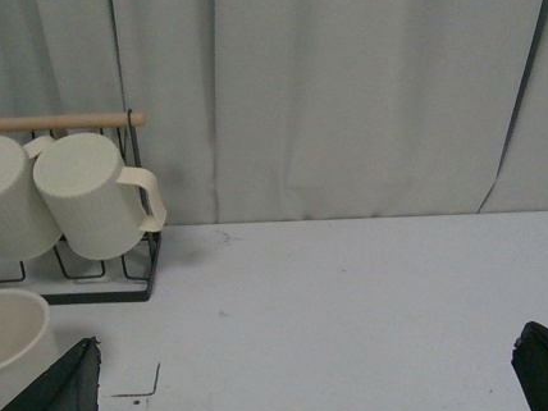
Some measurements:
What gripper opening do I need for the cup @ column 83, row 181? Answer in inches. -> 3.4 in
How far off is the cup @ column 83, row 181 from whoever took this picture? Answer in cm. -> 42.6 cm
